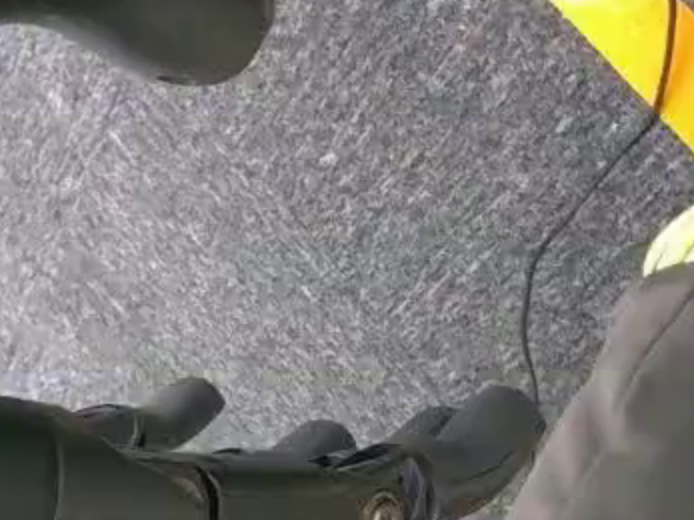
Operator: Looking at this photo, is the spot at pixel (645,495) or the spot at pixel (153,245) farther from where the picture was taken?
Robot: The spot at pixel (153,245).
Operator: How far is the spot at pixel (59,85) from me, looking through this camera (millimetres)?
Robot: Around 1104mm.
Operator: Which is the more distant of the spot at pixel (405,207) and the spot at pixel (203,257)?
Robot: The spot at pixel (203,257).
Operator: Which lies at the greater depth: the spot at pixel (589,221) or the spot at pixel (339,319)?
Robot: The spot at pixel (339,319).
